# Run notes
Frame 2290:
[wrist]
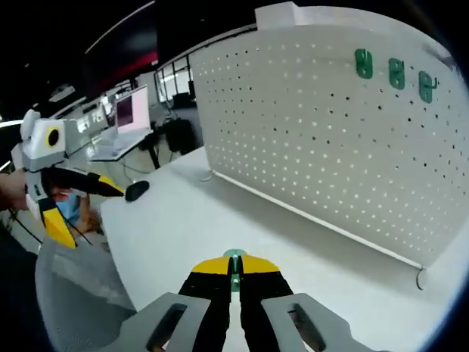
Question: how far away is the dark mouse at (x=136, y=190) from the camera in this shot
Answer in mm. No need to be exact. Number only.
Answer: 452

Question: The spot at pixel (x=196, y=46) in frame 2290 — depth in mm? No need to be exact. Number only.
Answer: 3657

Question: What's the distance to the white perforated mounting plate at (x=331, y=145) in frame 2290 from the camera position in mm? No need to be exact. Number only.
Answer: 224

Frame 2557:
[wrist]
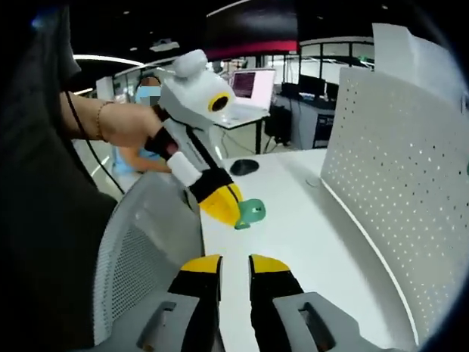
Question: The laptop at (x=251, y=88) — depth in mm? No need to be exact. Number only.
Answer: 779

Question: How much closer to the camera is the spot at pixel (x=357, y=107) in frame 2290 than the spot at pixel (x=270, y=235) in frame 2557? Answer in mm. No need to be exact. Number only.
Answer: 171

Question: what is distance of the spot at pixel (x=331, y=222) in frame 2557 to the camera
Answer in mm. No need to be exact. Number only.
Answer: 347

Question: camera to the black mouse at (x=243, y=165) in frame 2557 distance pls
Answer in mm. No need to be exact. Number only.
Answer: 535

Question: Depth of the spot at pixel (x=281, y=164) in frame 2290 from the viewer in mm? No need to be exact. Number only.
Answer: 318

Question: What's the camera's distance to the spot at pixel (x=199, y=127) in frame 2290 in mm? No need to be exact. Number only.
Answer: 2571

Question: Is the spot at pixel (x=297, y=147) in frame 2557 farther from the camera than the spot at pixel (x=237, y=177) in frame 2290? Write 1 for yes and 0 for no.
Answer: 1

